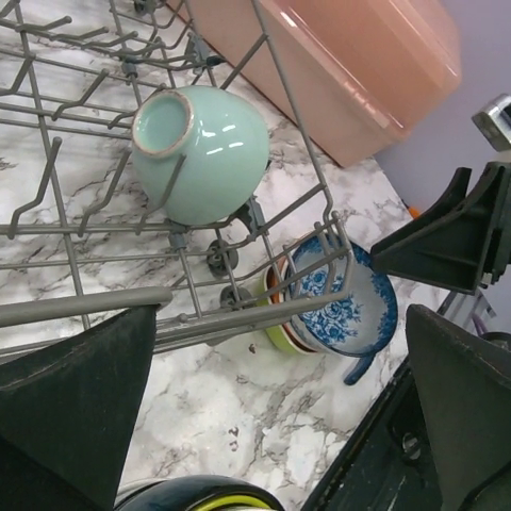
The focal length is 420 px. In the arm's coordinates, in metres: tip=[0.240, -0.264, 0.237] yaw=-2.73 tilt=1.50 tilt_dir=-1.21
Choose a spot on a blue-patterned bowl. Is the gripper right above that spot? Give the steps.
Blue-patterned bowl: pixel (356, 325)
Where the gripper would land: (89, 427)
Gap right in the image ≈ 0.191 m
Gap up in the image ≈ 0.107 m
Image right, in the arm's axes = (cos(yaw), sin(yaw)) = (cos(-2.73), sin(-2.73)) = (-0.916, -0.400)
Image up, in the arm's axes = (-sin(yaw), cos(yaw)) = (0.400, -0.916)
Move = gap right × image right + gap up × image up = 0.191 × (-0.916, -0.400) + 0.107 × (0.400, -0.916) = (-0.132, -0.174) m
Goal = tip + move = (0.240, -0.264) + (-0.132, -0.174) = (0.108, -0.438) m
Length of the move = √((-0.132)² + (-0.174)²) = 0.218 m
Lined up (within 0.02 m)? 0.218 ≥ 0.02, so no
